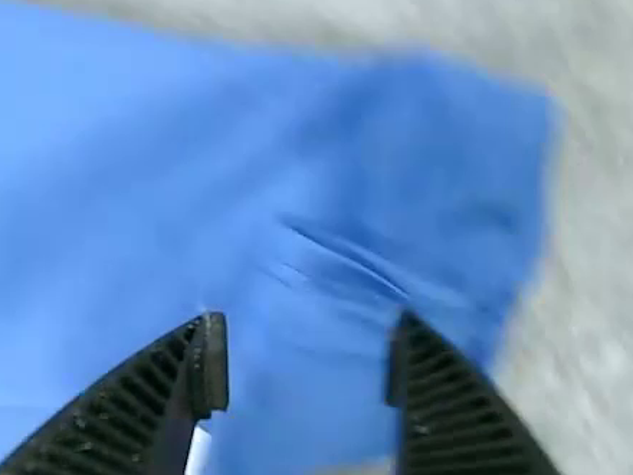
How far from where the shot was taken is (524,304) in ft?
0.799

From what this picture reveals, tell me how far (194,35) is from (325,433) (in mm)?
133

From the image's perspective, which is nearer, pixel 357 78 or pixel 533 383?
pixel 357 78

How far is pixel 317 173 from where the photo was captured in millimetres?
202

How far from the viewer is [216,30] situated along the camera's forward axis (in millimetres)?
201

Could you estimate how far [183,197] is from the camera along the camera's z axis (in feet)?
0.648

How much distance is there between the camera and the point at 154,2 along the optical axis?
0.196 m

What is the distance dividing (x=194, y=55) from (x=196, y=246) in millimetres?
58

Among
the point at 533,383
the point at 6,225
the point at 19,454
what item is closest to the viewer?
the point at 19,454

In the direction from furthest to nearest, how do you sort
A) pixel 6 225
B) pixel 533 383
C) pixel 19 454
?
pixel 533 383, pixel 6 225, pixel 19 454

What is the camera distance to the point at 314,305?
0.205 meters

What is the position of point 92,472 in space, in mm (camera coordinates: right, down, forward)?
(-30, 31, 86)

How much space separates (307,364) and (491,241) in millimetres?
69

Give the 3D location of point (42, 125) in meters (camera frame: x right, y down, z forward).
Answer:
(-0.080, -0.033, 0.186)

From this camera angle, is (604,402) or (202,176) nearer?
(202,176)

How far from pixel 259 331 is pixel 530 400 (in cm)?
11.2

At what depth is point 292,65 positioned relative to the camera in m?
0.195

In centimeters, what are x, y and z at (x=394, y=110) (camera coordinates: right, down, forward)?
(2.3, -3.8, 19.8)

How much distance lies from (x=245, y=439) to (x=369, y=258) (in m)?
0.070

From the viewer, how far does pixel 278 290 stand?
0.203 m

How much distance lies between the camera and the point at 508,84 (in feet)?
0.680

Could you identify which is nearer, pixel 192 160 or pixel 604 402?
pixel 192 160

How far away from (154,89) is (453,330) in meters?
0.120
